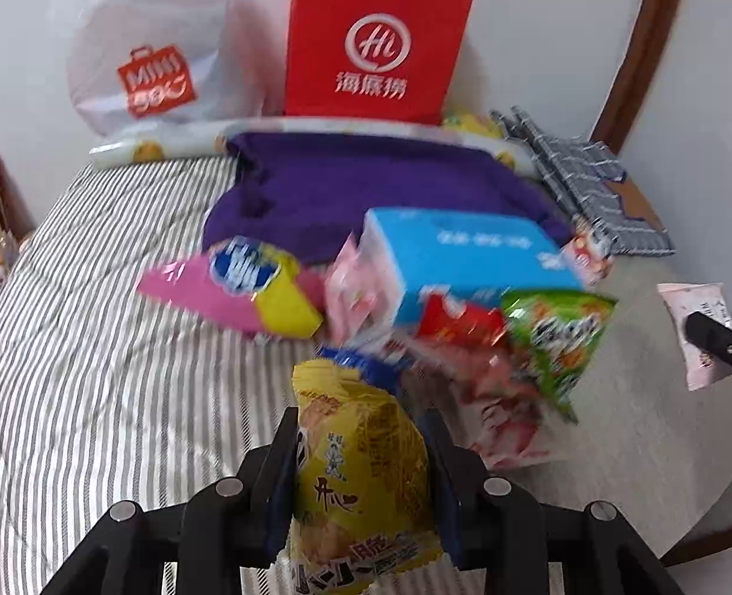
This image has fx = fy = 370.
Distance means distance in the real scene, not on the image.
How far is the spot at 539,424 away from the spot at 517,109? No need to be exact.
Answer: roughly 52 cm
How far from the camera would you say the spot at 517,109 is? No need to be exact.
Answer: 51 cm, roughly.
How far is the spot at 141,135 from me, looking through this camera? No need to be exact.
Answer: Estimated at 36 cm.
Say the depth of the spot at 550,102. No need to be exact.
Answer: Maybe 61 cm.
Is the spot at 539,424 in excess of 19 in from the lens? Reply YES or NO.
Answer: NO
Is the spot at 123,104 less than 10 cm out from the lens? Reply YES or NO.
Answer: NO
